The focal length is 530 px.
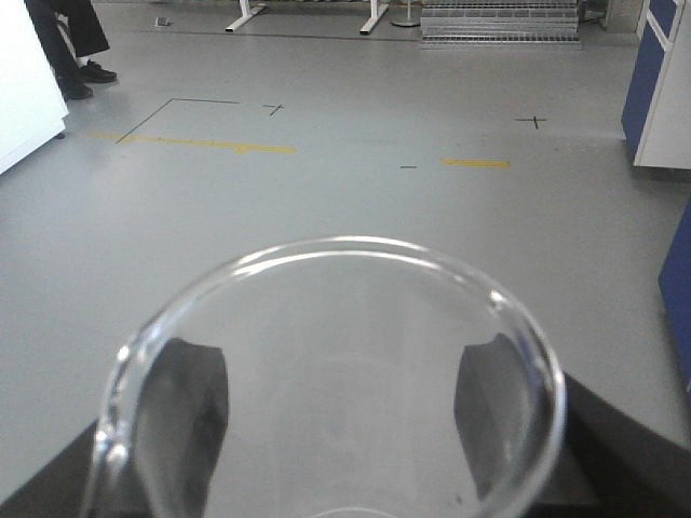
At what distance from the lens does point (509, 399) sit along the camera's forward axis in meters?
0.12

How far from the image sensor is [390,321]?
0.15 meters

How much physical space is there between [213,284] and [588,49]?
12.105 ft

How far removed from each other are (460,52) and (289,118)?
4.281 ft

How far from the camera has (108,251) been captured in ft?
6.39

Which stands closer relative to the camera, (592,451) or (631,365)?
(592,451)

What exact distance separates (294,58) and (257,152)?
4.119ft

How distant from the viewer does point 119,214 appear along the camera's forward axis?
7.044 feet

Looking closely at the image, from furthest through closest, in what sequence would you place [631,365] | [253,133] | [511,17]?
[511,17] → [253,133] → [631,365]

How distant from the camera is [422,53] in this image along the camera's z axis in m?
3.40

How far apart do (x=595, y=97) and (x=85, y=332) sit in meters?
2.55

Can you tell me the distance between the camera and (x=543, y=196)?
6.734 feet

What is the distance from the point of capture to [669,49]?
5.805 feet

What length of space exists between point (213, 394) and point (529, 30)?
3.77m

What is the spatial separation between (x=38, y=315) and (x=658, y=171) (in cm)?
232.3

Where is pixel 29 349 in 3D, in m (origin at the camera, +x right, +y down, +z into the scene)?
(-0.934, 0.323, 1.590)

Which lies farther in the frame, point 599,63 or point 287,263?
point 599,63

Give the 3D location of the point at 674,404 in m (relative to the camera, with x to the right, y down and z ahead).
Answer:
(0.805, 0.402, 1.312)

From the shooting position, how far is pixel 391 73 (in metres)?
3.17

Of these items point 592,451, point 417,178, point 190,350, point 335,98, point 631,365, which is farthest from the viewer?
point 335,98

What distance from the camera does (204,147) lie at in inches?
101.09

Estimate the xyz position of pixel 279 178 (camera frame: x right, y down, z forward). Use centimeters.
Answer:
(-28.3, -26.6, 228.3)
